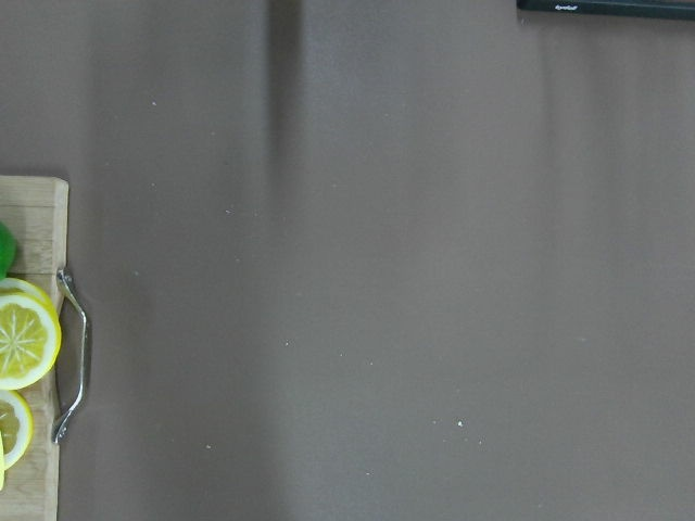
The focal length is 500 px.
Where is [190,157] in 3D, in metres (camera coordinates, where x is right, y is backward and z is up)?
(-0.112, -0.355, 0.071)

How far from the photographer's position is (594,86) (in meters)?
0.372

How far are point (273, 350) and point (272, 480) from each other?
91 mm

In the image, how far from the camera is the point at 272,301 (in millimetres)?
355

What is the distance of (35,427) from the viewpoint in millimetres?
327

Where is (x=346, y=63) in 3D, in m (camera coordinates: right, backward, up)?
(-0.001, -0.363, 0.141)

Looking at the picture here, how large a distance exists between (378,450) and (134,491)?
6.73 inches

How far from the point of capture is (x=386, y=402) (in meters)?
0.357

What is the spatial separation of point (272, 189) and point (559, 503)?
306mm

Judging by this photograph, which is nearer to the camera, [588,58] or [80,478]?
[80,478]

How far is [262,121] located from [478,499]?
12.27 inches

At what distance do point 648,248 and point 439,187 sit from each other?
162 millimetres

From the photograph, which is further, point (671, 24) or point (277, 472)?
point (671, 24)

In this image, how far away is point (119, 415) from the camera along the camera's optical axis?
34.7cm

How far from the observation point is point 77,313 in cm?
34.6

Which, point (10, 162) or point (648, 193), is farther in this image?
point (648, 193)

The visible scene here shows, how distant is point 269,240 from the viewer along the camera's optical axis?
0.356 m

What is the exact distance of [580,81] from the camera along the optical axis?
1.220ft

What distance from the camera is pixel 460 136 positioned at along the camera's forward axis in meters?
0.366

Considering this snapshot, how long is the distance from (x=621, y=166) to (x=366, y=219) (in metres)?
0.194

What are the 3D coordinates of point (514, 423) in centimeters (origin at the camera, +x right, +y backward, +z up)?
(11.9, -36.1, -11.9)
